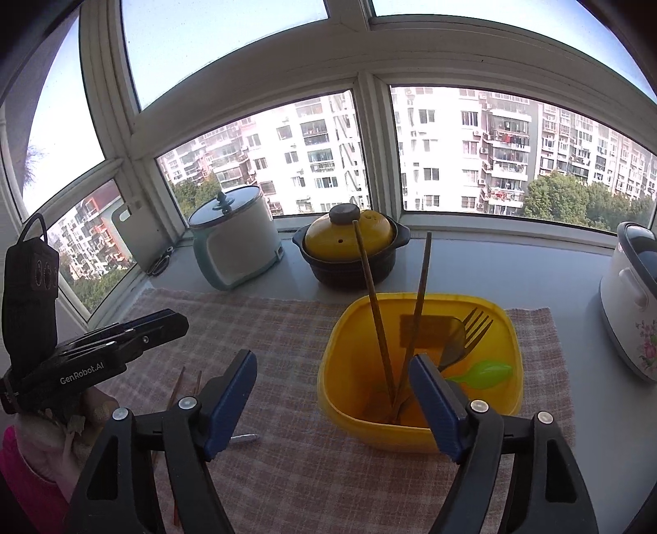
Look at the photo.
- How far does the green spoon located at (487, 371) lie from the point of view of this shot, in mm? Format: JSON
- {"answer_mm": 156}
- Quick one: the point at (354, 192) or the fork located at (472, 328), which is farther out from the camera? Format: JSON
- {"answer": "point at (354, 192)"}
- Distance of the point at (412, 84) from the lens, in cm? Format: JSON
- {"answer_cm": 32.8}
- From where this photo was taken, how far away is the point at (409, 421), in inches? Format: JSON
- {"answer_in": 9.4}
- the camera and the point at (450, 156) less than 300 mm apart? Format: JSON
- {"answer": false}
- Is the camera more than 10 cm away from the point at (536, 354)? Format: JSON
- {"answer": true}
